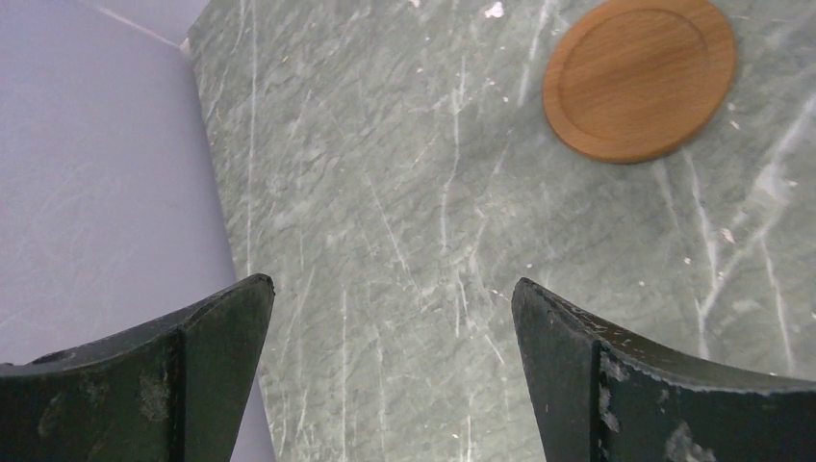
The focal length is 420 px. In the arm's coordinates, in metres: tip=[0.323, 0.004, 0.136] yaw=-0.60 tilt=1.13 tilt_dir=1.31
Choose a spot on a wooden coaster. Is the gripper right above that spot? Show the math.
Wooden coaster: at (641, 64)
Spot straight below the gripper: (514, 286)
Offset right in the picture ~ 0.075 m
Offset up in the picture ~ 0.113 m
Picture right, in the arm's axes = (cos(yaw), sin(yaw)) = (cos(-0.60), sin(-0.60)) = (0.825, -0.565)
Picture up, in the arm's axes = (-sin(yaw), cos(yaw)) = (0.565, 0.825)
Move = offset right * picture right + offset up * picture up = 0.075 * (0.825, -0.565) + 0.113 * (0.565, 0.825) = (0.126, 0.051) m
Target = tip + move = (0.323, 0.004) + (0.126, 0.051) = (0.449, 0.055) m
Distance to move = sqrt(0.126**2 + 0.051**2) = 0.136 m
Lined up (within 0.02 m)? 0.136 >= 0.02, so no
